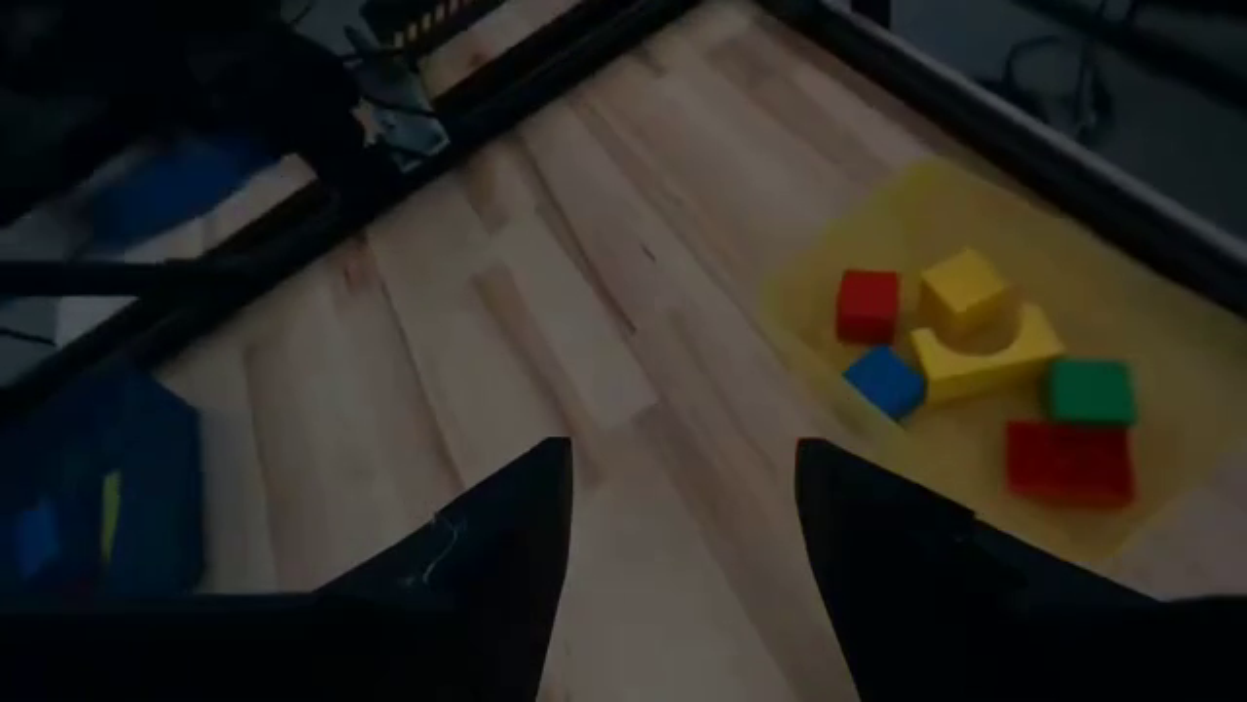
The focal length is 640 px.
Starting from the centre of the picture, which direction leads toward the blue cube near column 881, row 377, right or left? Right.
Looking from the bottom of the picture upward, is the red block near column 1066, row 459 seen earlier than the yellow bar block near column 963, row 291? Yes.
